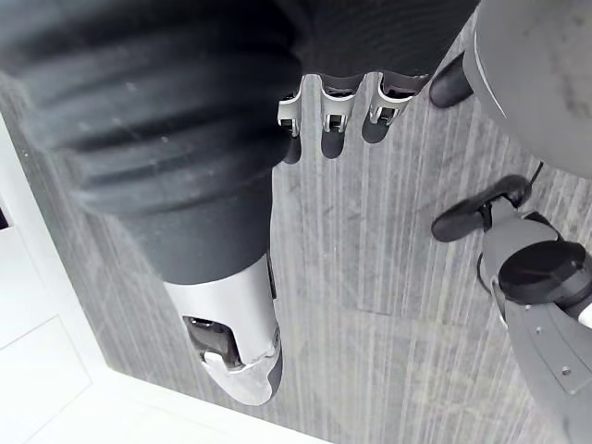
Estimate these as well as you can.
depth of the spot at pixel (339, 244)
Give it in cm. 71.0 centimetres
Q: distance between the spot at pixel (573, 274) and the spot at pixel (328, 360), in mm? 715 millimetres
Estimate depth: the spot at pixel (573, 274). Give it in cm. 25.3 centimetres
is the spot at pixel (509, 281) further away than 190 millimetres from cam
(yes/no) Yes
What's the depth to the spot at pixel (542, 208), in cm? 53.7 centimetres
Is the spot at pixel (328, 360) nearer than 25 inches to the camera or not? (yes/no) No
